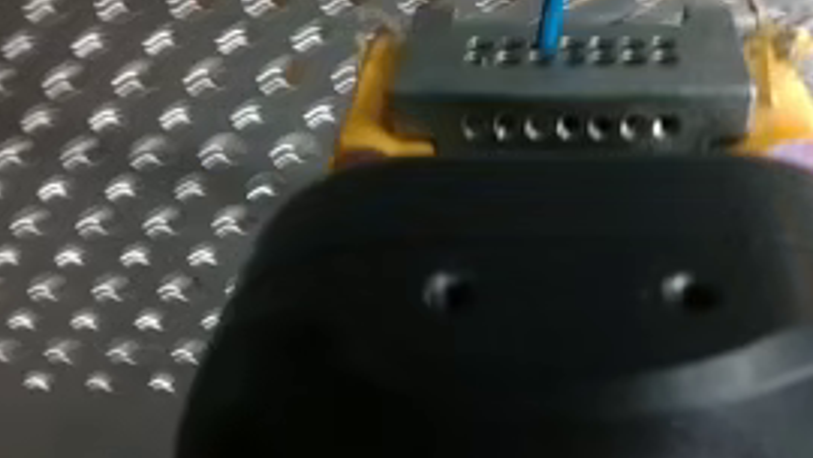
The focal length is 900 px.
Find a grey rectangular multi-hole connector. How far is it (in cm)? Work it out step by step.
Position in the image: (642, 85)
Opposite edges: (392, 82), (747, 79)
Apparent size = sqrt((747 - 392)**2 + (82 - 79)**2) = 355 px
Actual size ~ 4.8 cm
Depth = focal length * actual size / apparent size = 900 * 4.8 / 355 = 12.2 cm
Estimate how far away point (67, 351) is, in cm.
27.1
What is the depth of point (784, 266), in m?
0.079
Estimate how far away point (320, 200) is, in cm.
9.1
